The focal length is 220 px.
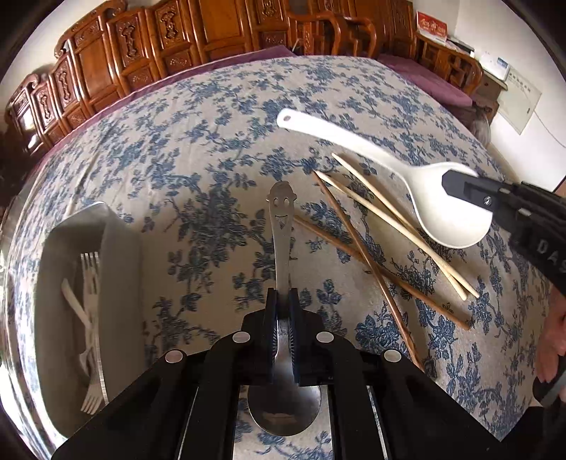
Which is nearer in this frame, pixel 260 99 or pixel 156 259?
pixel 156 259

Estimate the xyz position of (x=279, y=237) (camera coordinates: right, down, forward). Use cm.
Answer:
(-0.2, -0.2, 13.0)

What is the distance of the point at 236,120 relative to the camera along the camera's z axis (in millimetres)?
255

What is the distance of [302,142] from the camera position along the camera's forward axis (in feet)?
0.741

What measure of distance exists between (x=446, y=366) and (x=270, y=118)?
1.085 ft

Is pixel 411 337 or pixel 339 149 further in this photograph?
pixel 339 149

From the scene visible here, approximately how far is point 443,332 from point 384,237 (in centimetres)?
9.7

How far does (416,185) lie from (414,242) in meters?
0.061

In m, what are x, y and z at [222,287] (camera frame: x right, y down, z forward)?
(-0.045, 0.035, 0.156)

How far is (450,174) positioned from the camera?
4.27 inches

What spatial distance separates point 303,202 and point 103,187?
0.896ft

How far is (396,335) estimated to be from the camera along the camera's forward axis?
0.435 feet

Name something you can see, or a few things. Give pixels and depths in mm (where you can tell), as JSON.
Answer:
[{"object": "blue-flowered tablecloth", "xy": [198, 170], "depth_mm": 214}, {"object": "metal spoon", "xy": [281, 226]}, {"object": "grey utensil tray", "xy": [120, 283], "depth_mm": 128}]

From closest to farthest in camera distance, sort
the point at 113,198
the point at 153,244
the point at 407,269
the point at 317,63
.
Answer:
the point at 407,269
the point at 153,244
the point at 113,198
the point at 317,63

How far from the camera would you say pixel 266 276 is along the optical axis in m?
0.159

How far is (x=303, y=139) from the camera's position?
22.8 cm

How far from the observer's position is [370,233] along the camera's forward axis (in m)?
0.171

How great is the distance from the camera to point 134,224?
7.38 inches
